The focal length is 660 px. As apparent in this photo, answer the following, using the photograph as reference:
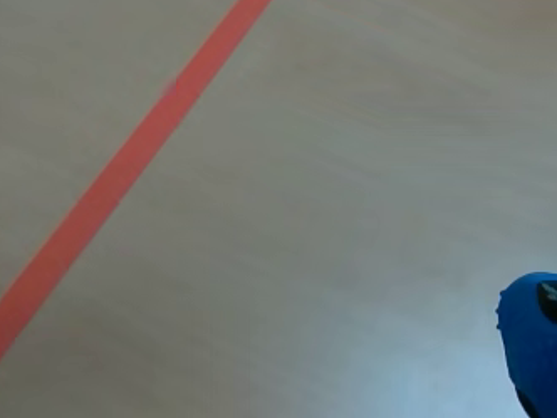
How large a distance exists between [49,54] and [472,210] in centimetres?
27.8

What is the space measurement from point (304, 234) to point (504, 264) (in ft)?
0.363

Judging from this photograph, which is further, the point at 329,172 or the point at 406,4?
the point at 406,4

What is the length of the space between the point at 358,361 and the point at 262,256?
0.251 feet

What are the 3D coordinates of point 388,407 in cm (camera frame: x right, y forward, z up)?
(5.3, 30.8, -9.6)

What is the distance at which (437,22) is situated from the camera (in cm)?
46.1

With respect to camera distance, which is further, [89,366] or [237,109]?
[237,109]

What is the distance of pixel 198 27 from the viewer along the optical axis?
0.447 m

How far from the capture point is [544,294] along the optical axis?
9.8 centimetres

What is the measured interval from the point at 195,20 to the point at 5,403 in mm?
272

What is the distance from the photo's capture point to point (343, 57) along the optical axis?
0.438 m

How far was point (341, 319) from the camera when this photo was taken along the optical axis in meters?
0.333

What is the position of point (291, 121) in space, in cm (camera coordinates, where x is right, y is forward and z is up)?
(0.8, 40.5, 5.2)

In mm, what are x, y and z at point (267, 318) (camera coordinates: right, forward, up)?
(-6, 331, -56)

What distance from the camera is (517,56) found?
44.7 cm

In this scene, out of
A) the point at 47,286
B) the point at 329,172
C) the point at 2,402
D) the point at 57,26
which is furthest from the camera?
the point at 57,26

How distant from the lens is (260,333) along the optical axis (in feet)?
1.072

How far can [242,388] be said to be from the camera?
12.21 inches

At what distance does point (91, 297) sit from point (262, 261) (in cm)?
9.0

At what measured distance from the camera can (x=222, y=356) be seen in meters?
0.319

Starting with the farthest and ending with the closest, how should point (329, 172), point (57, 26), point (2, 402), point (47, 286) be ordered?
point (57, 26) → point (329, 172) → point (47, 286) → point (2, 402)

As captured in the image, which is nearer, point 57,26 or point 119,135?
point 119,135

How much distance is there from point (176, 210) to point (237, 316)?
0.237 feet
